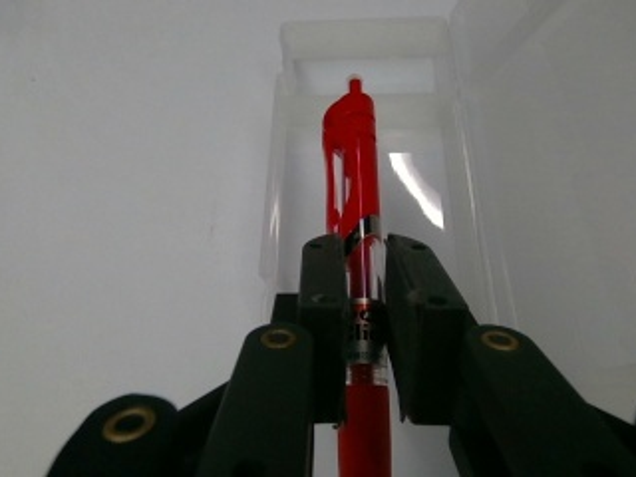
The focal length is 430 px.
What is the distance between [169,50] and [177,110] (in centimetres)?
4.0

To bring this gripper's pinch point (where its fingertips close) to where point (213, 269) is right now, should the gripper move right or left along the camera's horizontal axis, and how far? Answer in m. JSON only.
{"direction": "left", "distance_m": 0.049}

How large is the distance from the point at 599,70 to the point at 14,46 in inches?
10.38

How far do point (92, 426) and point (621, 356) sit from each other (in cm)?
14.9

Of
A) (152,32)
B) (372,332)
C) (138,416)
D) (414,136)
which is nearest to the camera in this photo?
(138,416)

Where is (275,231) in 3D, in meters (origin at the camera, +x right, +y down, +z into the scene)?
(-0.017, -0.003, 0.168)

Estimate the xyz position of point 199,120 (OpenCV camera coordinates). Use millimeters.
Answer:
(-53, -54, 195)

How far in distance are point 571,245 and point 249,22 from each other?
0.596 ft

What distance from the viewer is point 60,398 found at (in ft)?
0.485

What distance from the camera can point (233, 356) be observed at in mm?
150

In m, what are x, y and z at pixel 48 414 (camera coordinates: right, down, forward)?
(-0.091, 0.060, 0.146)

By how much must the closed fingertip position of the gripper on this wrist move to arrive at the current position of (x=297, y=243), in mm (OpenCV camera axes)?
(-17, -5, 54)

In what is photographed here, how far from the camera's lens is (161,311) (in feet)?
0.520

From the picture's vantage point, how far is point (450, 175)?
0.173 m

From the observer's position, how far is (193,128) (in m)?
0.193

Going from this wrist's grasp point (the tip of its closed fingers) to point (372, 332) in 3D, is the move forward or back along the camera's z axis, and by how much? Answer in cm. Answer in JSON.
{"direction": "back", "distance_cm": 2.7}

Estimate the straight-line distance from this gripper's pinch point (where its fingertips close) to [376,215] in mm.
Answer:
21

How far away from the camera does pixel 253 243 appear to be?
168 mm

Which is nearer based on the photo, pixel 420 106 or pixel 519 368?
pixel 519 368

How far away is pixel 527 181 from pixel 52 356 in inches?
7.44

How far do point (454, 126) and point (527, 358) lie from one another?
13.9cm

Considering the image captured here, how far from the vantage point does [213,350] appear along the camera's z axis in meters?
0.151

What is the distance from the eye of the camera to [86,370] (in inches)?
5.94

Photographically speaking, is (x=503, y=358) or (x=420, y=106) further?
(x=420, y=106)

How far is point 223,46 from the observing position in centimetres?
21.4

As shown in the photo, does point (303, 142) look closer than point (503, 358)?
No

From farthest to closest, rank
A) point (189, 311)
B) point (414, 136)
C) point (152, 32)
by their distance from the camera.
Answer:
point (152, 32), point (414, 136), point (189, 311)
